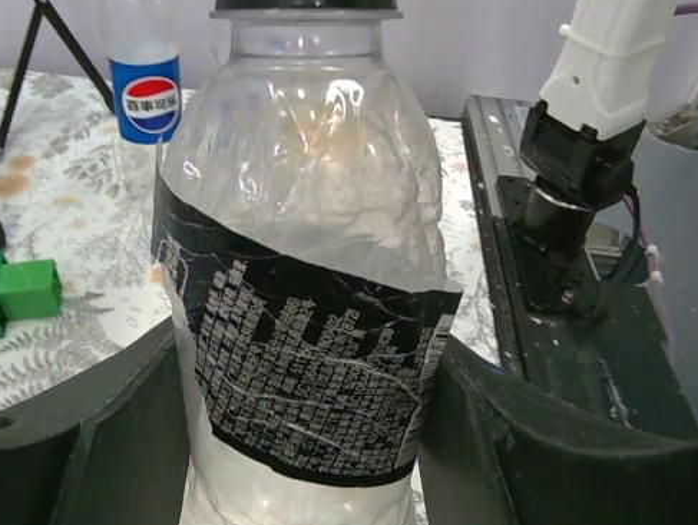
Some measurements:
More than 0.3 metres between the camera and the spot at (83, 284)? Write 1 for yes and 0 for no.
1
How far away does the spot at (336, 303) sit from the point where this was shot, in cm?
9 centimetres.
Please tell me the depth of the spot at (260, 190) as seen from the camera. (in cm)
Estimated at 9 centimetres.
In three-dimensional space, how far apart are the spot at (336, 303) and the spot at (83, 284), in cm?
They're about 42 centimetres apart.
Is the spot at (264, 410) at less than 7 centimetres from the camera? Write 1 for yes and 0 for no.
0
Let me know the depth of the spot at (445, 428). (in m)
Roughly 0.11 metres from the viewpoint.
